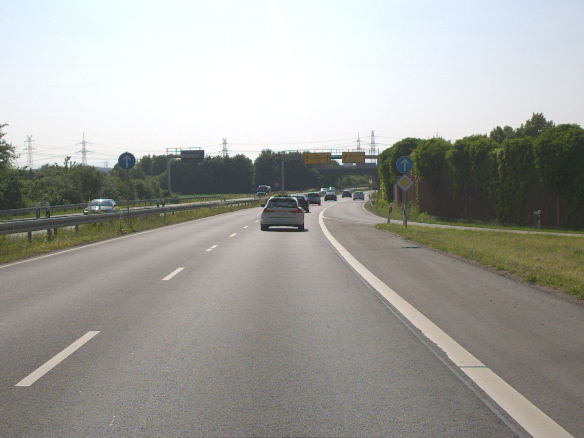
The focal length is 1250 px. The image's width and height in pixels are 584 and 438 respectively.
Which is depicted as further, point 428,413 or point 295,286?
point 295,286

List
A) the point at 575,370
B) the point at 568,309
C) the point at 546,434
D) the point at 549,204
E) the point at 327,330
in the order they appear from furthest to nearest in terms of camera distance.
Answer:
the point at 549,204 > the point at 568,309 > the point at 327,330 > the point at 575,370 > the point at 546,434

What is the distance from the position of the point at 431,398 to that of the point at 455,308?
7.61 meters

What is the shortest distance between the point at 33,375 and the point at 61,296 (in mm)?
7625

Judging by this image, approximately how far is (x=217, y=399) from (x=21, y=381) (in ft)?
5.89

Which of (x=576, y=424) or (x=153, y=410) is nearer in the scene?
(x=576, y=424)

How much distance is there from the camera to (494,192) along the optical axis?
7303cm

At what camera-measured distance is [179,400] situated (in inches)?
362

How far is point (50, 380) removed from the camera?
10057 mm

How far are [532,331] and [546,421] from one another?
18.2ft

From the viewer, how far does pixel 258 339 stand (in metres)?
13.0

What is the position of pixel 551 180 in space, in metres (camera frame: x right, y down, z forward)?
(13.65, -2.03, 65.81)

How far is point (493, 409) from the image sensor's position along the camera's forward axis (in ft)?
29.6

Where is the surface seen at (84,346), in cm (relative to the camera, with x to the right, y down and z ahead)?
(-203, 124, 1226)

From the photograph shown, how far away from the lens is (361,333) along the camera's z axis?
1367cm

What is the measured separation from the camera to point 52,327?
46.0 feet

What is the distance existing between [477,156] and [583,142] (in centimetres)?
1353

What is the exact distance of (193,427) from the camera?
8.11 metres

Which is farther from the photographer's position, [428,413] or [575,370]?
[575,370]

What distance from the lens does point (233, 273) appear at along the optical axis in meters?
23.1

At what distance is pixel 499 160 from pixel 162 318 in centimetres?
5856

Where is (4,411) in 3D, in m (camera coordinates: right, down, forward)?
(-2.00, 1.34, 8.72)

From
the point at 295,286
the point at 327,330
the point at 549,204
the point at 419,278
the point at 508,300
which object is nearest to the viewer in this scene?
the point at 327,330
